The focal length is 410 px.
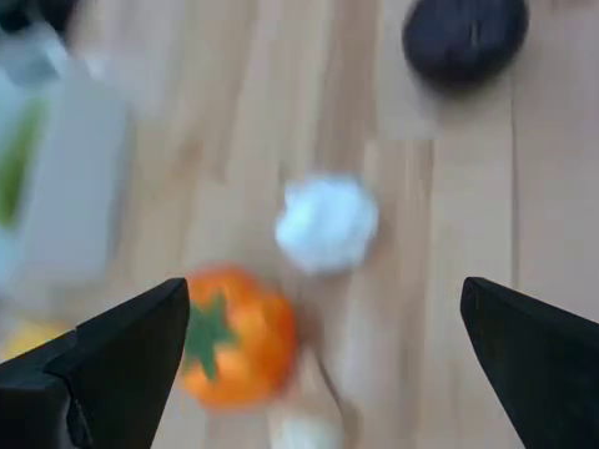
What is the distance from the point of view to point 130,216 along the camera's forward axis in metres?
0.34

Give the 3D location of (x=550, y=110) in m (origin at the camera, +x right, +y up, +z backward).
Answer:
(0.144, 0.066, -0.235)

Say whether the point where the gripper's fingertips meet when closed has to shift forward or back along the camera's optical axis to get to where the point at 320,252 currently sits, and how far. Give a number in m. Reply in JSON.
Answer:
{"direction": "forward", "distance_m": 0.112}

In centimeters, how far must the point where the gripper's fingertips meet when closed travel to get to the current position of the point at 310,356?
14.0

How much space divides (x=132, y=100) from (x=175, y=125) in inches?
2.68

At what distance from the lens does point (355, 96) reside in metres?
0.29

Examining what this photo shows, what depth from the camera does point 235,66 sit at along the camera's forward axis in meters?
0.34

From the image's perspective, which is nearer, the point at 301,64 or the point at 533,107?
the point at 533,107

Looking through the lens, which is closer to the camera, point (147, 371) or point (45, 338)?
point (147, 371)

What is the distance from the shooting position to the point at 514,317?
8.6 cm

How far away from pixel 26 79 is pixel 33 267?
0.20 m

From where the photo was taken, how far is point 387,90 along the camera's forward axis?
0.916 ft

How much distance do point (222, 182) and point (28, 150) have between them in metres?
0.19

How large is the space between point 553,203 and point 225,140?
228mm

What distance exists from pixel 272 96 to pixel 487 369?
266 millimetres

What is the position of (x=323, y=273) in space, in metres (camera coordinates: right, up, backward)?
(0.015, -0.031, -0.258)

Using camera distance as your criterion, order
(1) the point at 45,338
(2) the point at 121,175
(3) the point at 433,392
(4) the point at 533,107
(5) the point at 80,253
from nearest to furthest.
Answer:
(3) the point at 433,392
(4) the point at 533,107
(1) the point at 45,338
(5) the point at 80,253
(2) the point at 121,175

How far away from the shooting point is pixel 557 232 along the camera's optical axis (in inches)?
8.49

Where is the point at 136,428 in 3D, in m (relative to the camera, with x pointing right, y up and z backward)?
(-0.032, -0.040, -0.078)

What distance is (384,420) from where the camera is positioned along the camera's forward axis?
0.721 feet

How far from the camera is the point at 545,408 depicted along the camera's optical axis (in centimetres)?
7.8

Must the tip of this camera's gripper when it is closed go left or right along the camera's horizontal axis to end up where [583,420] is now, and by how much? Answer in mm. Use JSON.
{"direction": "right", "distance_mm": 42}

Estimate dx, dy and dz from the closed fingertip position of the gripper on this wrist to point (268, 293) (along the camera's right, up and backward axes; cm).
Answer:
(-2.4, -1.8, -11.5)

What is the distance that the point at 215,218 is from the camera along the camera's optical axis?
30.3 cm

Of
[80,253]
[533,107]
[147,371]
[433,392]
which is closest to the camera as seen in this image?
[147,371]

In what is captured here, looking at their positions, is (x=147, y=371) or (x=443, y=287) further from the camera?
(x=443, y=287)

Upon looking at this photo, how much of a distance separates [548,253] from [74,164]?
320mm
